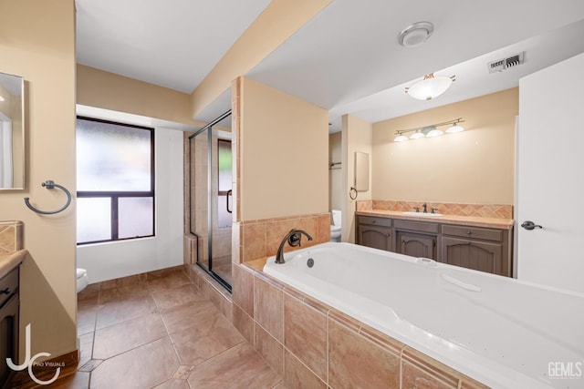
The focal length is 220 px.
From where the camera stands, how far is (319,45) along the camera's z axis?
53.6 inches

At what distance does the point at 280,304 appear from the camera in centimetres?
135

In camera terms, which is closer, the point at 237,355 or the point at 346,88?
the point at 237,355

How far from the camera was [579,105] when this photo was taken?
1.44 metres

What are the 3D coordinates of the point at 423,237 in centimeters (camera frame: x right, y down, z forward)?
(169, 55, 280)

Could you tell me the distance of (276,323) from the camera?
1.37 metres

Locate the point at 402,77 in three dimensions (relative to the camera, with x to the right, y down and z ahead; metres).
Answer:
(0.89, -0.93, 1.75)

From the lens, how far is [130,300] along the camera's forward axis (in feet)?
7.48

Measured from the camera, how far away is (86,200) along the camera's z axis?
8.19ft

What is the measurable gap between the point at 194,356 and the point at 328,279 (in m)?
1.13

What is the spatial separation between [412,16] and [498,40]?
2.08 ft

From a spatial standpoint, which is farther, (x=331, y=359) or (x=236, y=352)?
(x=236, y=352)

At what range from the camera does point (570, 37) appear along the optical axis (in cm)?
167

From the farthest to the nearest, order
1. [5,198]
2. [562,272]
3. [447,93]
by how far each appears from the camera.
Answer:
[447,93], [562,272], [5,198]

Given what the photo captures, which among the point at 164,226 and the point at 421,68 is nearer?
the point at 421,68

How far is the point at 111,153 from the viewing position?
2.63 meters

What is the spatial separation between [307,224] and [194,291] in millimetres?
1549

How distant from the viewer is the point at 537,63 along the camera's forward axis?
203cm

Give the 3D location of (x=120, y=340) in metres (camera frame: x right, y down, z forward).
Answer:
(-1.31, 1.12, 1.67)

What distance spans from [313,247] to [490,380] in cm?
143

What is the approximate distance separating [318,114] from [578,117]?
1862 millimetres

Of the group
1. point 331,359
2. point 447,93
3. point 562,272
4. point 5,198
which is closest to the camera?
point 331,359

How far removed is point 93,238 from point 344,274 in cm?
285
